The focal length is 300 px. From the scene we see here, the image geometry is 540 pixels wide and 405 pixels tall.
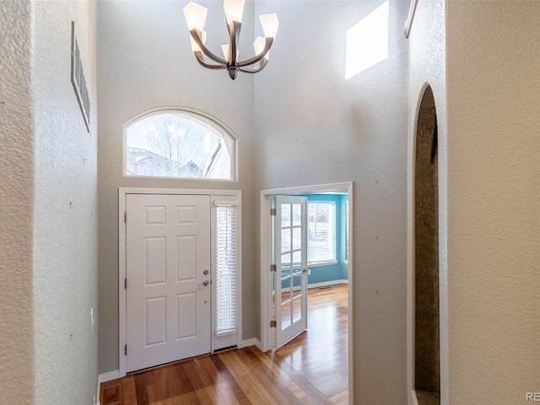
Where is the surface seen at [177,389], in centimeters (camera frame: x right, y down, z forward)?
(-92, 187, 307)

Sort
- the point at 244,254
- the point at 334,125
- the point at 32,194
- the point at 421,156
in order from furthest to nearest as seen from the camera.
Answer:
1. the point at 244,254
2. the point at 334,125
3. the point at 421,156
4. the point at 32,194

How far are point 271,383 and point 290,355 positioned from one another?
2.05 ft

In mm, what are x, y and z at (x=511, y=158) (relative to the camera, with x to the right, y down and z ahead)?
(774, -142, 931)

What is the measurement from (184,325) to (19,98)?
3.62m

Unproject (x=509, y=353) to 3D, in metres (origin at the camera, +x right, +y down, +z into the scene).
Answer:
(0.76, 0.48, 0.92)

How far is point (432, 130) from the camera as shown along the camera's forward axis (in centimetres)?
180

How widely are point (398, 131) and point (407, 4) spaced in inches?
34.7

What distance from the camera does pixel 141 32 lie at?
3.44m

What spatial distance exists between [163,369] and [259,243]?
177 cm

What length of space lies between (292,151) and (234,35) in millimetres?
1519

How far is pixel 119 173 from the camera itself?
131 inches

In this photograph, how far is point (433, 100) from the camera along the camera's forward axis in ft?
5.52

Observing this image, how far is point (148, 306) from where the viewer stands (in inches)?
137

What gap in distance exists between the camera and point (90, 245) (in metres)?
2.14

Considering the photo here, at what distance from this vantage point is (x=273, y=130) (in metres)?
3.64

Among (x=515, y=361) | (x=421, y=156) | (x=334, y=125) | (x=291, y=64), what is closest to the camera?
(x=515, y=361)

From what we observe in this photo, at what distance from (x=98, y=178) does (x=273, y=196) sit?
1944 mm

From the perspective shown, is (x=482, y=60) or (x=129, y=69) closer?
(x=482, y=60)

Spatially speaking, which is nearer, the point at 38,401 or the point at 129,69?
the point at 38,401

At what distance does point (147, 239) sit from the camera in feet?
11.4

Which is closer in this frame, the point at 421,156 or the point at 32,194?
the point at 32,194

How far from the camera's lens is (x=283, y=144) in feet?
11.3
